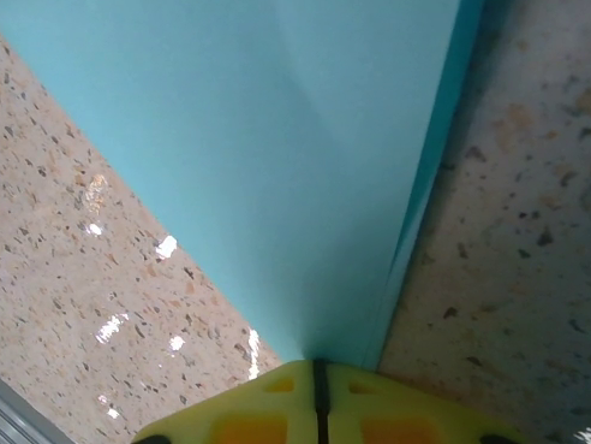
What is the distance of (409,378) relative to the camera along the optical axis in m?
0.081

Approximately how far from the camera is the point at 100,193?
0.350ft

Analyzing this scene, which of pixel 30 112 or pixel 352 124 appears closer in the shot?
pixel 352 124

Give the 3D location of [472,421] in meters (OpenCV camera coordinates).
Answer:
(0.025, 0.028, 0.065)

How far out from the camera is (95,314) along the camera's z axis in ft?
0.451

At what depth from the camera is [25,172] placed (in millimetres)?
121

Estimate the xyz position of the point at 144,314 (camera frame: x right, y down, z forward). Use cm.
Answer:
(-3.8, 2.3, 12.1)

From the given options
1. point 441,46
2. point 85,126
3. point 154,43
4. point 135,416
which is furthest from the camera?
point 135,416

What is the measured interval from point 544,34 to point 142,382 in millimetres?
135

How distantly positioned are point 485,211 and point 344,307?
1.20 inches

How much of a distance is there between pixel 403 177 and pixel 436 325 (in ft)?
0.083

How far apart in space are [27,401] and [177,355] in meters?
0.139

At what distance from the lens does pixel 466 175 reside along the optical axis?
5.9cm

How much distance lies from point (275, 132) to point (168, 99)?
0.072ft

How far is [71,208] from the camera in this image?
0.383ft

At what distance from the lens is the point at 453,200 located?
62mm

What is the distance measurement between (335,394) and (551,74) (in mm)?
55

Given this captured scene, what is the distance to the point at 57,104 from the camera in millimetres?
100

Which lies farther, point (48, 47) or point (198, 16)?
point (48, 47)

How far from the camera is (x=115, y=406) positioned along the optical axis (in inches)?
6.36

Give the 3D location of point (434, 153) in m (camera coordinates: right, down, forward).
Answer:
(0.018, -0.009, 0.059)

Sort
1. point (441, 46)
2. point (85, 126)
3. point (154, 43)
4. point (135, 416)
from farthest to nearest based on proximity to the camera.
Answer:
point (135, 416)
point (85, 126)
point (154, 43)
point (441, 46)

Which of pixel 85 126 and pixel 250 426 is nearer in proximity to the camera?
pixel 250 426
